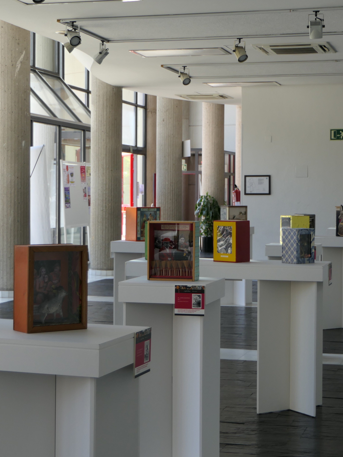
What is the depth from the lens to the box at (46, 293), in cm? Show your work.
Edges: (50, 244), (50, 331)
True size across the view ≈ 30.5 cm
Apparent size = 331 - 244 = 87 px
Focal length ≈ 970 px
Depth = focal length × true size / apparent size = 970 × 30.5 / 87 = 340.1 cm
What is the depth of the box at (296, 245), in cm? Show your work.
Edges: (298, 228), (298, 264)
True size across the view ≈ 26.1 cm
Apparent size = 264 - 228 = 36 px
Depth = focal length × true size / apparent size = 970 × 26.1 / 36 = 703.2 cm
